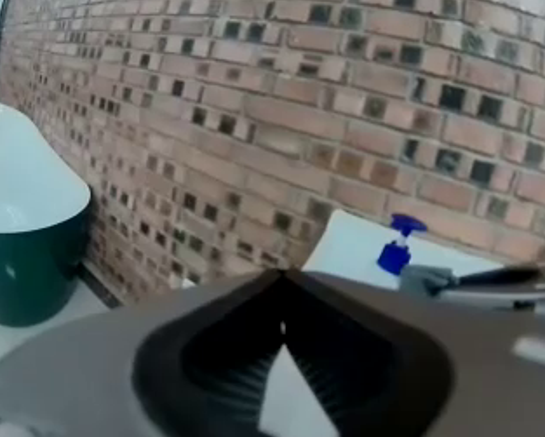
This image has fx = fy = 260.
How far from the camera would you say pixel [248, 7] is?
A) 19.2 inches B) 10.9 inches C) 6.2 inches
A) 19.2 inches
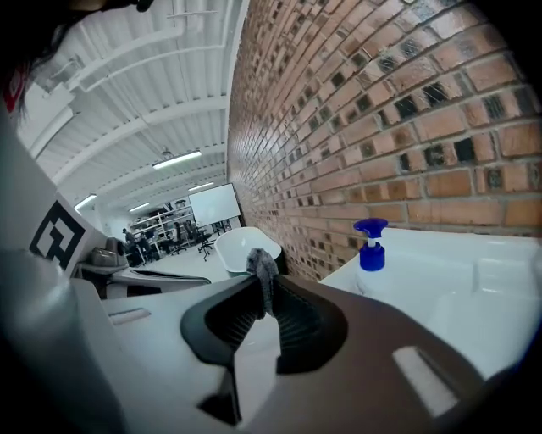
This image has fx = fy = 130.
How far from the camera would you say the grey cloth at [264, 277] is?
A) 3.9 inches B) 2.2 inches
A) 3.9 inches
